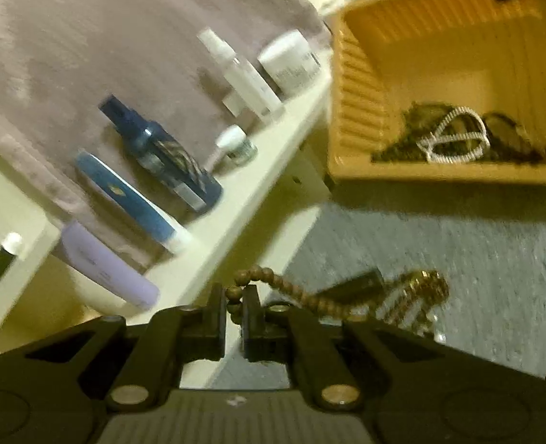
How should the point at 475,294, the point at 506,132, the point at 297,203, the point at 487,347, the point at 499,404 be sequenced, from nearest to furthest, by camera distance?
the point at 499,404 < the point at 487,347 < the point at 475,294 < the point at 506,132 < the point at 297,203

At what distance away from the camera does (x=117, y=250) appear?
333 millimetres

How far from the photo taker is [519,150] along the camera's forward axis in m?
0.26

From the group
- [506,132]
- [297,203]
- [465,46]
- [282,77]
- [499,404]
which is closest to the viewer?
[499,404]

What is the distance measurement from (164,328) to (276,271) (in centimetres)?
31.1

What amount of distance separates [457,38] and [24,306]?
0.54 meters

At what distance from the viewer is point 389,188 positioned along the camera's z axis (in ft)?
1.20

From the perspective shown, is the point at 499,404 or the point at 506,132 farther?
the point at 506,132

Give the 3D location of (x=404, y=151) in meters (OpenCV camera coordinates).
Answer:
(0.142, -0.074, 0.361)

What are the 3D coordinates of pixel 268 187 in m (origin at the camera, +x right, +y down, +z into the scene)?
(-0.004, -0.033, 0.347)

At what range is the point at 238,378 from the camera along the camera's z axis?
1.068ft

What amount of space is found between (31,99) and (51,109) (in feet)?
0.07

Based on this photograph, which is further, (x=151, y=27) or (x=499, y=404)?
(x=151, y=27)

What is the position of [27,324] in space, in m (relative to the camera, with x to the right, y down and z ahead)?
(-0.243, 0.108, 0.289)

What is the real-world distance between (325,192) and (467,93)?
0.663 ft

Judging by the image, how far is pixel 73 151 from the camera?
293mm

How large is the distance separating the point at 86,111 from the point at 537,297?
1.359ft

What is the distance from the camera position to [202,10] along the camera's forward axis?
0.36 m

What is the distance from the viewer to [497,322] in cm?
21.9

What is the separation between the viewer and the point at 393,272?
0.30 meters

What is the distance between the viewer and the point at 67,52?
272 mm

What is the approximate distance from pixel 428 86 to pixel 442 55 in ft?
0.14
